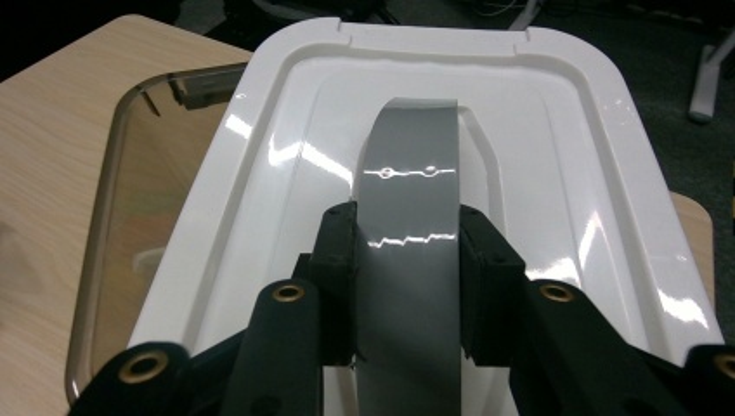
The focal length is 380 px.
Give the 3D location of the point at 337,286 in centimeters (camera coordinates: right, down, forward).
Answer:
(-0.6, 1.5, 7.3)

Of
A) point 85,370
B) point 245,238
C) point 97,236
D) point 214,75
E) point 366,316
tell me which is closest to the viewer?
point 366,316

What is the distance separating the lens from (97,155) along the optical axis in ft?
1.319

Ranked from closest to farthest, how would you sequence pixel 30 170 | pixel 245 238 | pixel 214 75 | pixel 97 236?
pixel 245 238 → pixel 97 236 → pixel 214 75 → pixel 30 170

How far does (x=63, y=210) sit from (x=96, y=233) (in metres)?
0.222

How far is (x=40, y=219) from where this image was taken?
1.164 ft

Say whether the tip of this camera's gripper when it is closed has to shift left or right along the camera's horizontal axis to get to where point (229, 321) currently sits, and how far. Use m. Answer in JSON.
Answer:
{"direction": "left", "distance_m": 0.046}

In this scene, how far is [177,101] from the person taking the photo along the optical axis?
0.926ft

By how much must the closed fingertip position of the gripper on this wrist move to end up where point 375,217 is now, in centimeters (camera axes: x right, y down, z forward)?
(-0.7, -0.4, -2.2)

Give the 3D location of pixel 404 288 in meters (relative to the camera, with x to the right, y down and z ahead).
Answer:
(0.008, 0.018, 0.084)

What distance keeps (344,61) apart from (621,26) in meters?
2.122

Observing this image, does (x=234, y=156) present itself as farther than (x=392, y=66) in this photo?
No

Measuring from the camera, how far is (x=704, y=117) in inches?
53.56

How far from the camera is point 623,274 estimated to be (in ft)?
0.404

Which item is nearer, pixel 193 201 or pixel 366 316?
pixel 366 316

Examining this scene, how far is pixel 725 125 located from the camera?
137.3 centimetres

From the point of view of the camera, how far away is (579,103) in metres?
0.180

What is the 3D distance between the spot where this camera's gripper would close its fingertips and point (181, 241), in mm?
67

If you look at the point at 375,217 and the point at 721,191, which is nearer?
the point at 375,217

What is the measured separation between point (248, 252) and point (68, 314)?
27.9cm

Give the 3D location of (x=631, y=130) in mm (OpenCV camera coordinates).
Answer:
(115, -33, 162)

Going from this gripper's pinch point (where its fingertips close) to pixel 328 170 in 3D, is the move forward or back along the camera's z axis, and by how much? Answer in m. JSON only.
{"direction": "forward", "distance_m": 0.043}

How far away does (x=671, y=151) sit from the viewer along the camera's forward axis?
1295mm

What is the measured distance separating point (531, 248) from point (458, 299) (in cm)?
6.5

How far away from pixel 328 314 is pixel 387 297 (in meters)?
0.015

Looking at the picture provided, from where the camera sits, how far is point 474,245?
0.080 metres

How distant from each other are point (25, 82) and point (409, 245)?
60.6cm
